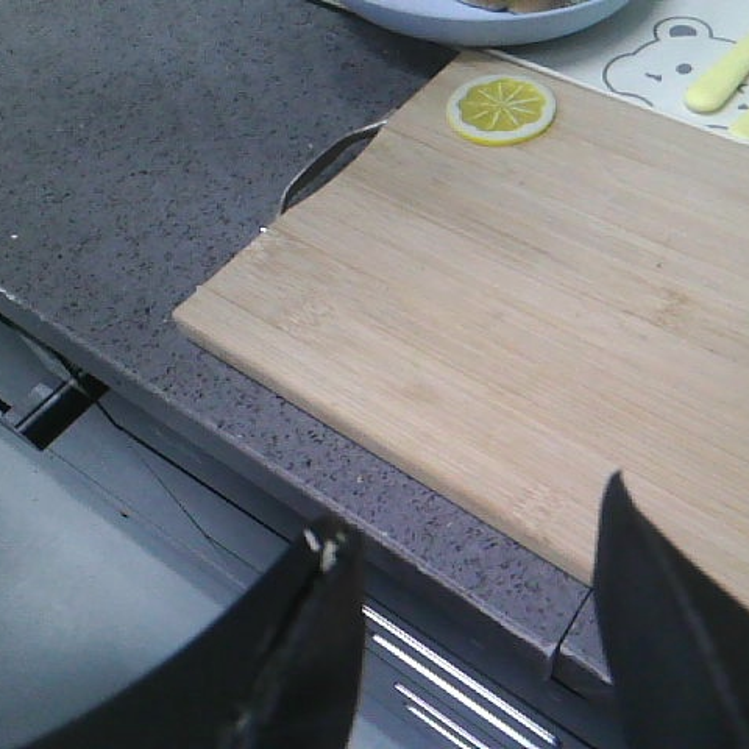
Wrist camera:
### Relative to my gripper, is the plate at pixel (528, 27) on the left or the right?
I'm going with right.

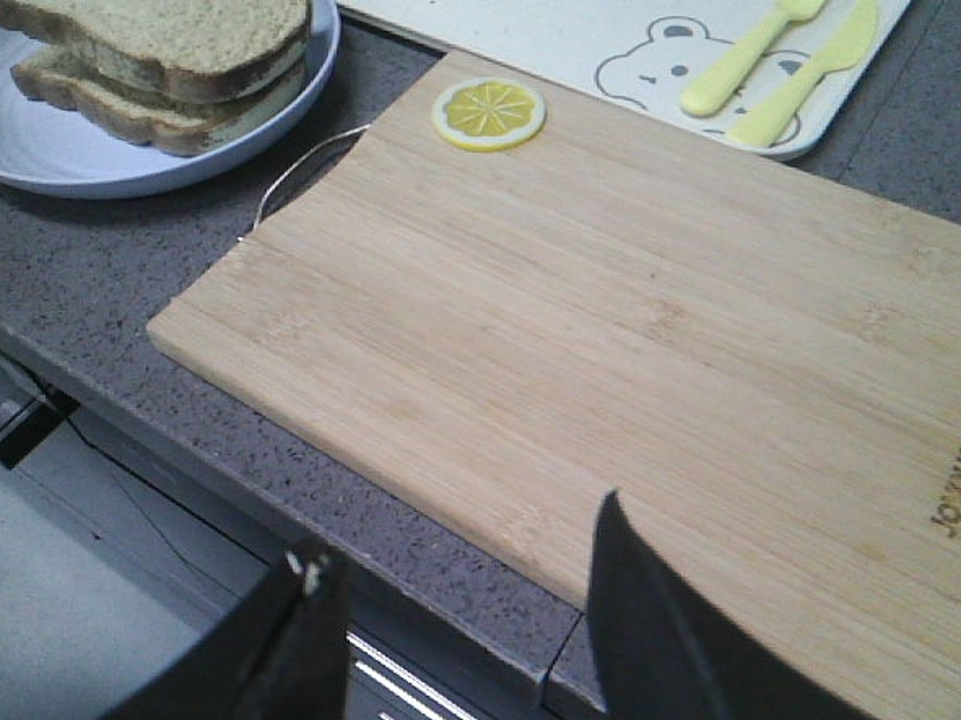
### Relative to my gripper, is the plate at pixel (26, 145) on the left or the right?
I'm going with left.

